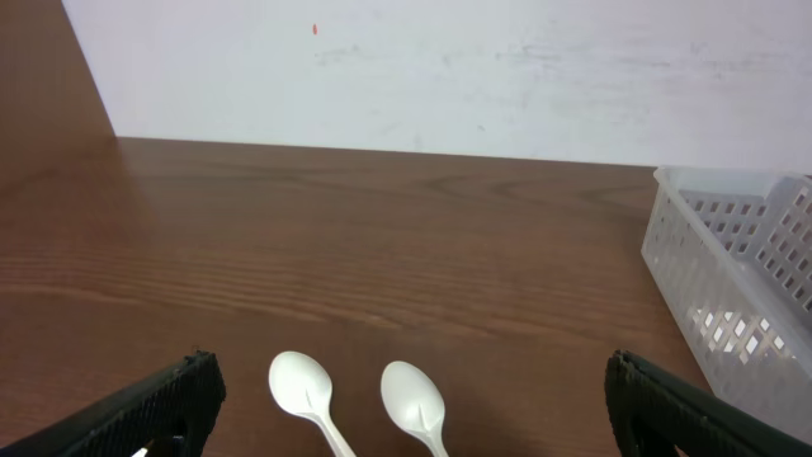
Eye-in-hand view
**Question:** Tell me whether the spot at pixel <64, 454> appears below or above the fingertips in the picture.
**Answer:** The spot at pixel <64, 454> appears below the fingertips in the picture.

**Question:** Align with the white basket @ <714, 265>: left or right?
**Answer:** Pretty sure it's right.

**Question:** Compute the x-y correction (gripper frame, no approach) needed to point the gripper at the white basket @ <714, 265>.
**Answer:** To line the gripper up with the white basket @ <714, 265> in its own frame, it should move 20.5 cm to the right and 6.9 cm down.

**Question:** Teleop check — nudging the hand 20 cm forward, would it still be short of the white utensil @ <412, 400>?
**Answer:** no

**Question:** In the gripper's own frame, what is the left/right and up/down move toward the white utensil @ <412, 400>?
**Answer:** You'd move 0.3 cm to the right and 14.5 cm down.

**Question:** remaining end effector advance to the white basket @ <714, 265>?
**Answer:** 16.4 cm in the pointing direction.

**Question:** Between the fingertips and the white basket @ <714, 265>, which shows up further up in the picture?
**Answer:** The white basket @ <714, 265> is further up in the picture.

